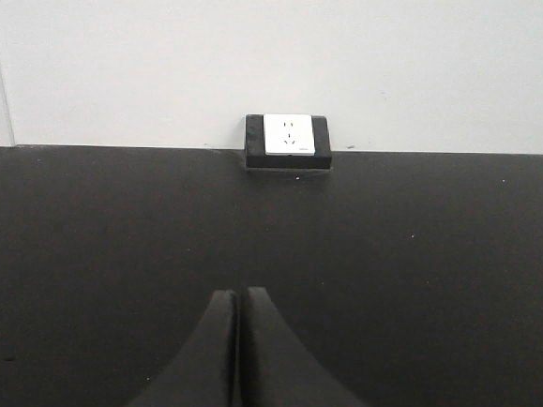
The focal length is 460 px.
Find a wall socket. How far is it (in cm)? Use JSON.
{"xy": [289, 131], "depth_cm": 80.2}
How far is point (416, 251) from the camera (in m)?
0.57
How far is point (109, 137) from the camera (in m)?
0.85
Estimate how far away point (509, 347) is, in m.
0.43
